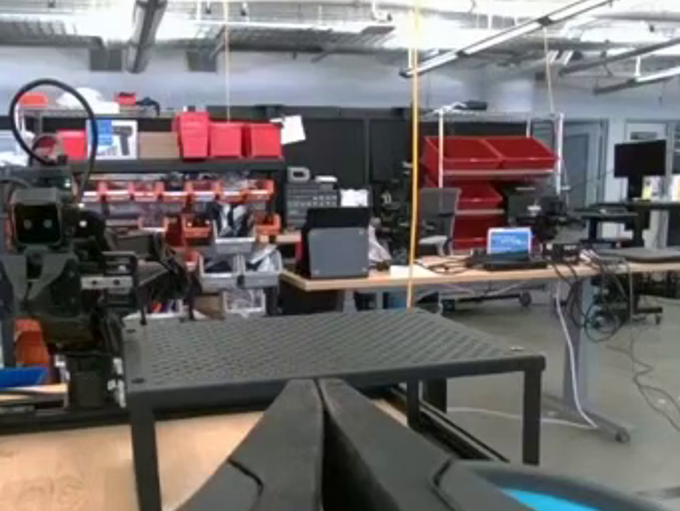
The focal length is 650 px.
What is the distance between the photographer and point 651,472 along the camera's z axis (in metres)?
2.83

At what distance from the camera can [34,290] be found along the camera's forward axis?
22.45 inches

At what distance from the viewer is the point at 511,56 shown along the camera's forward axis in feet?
19.81

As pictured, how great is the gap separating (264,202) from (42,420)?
203.2 centimetres

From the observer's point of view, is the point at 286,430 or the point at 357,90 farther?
the point at 357,90

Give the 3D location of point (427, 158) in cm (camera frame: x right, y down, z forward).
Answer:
(67.2, -76.1, 535.2)

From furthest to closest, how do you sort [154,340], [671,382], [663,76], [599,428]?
[663,76], [671,382], [599,428], [154,340]

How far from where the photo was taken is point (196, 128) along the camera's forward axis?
2617 millimetres

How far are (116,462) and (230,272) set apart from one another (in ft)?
6.56

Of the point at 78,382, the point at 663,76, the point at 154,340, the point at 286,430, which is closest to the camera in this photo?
the point at 286,430

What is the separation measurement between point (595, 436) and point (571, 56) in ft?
12.92

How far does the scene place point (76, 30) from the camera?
504.1 cm

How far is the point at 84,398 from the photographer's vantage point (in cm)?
74.0

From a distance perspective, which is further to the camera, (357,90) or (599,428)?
(357,90)

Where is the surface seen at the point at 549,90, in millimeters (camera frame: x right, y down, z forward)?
(1795, -1426, 6039)

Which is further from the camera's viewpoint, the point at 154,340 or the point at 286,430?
the point at 154,340

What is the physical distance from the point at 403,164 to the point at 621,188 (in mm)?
2037

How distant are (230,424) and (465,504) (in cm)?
74.7

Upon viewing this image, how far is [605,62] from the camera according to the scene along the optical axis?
6.03 metres

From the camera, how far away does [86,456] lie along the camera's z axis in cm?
66.5

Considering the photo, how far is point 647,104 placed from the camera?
630.3 cm

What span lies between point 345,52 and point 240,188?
3.35 m

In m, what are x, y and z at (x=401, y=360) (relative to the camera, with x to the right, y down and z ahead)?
(0.048, 0.085, 0.529)
